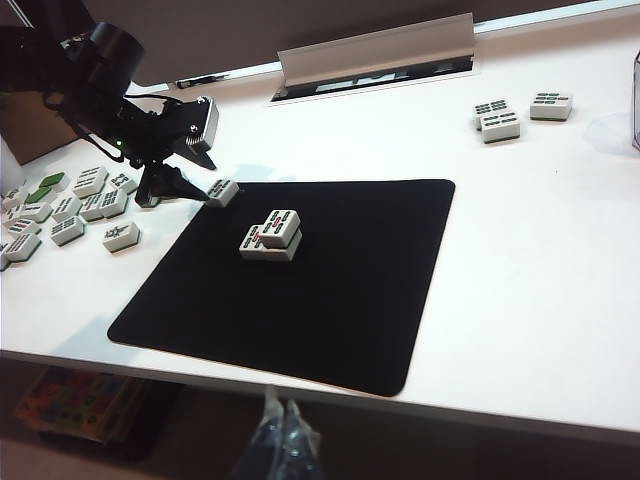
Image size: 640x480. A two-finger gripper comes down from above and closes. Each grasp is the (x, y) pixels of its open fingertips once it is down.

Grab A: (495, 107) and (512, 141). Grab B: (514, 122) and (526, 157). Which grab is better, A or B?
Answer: A

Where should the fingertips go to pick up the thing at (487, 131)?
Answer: [[470, 132], [521, 118]]

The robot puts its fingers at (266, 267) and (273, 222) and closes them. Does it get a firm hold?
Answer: Yes

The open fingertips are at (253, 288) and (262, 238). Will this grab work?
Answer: No

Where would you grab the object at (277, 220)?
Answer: [[237, 249], [304, 242]]

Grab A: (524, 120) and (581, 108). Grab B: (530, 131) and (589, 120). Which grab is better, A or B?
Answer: A

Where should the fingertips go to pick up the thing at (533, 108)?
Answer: [[525, 113], [576, 106]]

